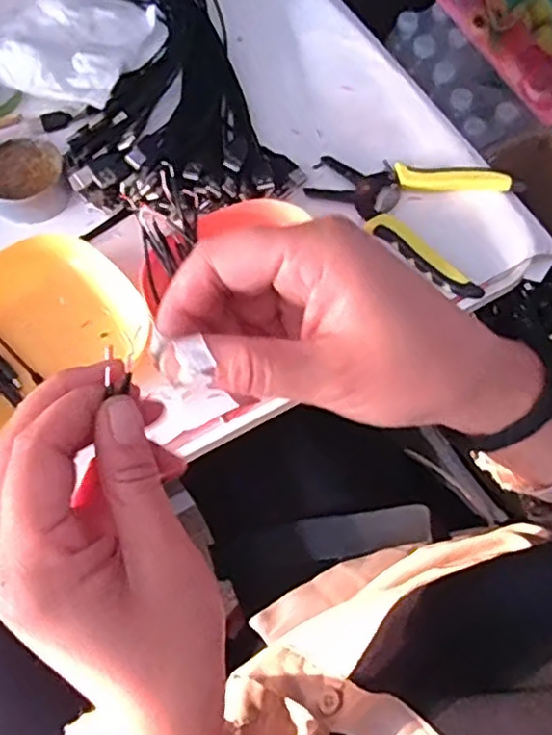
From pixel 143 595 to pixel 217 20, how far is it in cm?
56.8

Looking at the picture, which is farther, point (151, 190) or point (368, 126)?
point (368, 126)

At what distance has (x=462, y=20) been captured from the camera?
98.4 centimetres

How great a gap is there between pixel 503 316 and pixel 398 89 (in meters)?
0.267

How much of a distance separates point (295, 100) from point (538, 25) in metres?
0.471

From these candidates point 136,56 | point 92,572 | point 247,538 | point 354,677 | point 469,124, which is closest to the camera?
point 92,572

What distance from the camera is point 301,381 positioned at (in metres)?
0.227

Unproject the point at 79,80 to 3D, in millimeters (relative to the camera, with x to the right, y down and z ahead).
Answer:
(-162, -237, 557)

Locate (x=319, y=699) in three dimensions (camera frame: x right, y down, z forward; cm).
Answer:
(2.1, 16.1, 31.1)

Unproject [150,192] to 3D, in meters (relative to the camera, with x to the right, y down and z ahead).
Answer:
(-0.091, -0.128, 0.490)

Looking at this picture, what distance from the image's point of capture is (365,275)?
226mm

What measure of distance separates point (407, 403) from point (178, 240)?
0.945ft

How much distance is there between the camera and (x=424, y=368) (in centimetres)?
23.1

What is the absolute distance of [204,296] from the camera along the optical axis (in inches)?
9.37

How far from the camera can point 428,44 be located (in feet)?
3.309

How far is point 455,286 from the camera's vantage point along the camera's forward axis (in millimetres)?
483

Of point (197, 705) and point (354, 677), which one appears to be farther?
point (354, 677)

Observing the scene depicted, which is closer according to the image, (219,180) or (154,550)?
(154,550)

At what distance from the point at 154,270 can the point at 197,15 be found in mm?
274

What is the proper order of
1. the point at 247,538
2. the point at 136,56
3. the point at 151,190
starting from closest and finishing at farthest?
the point at 151,190
the point at 247,538
the point at 136,56

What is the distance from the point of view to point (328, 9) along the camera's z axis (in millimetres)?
623

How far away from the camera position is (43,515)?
0.204m

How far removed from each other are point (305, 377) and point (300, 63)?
1.514ft
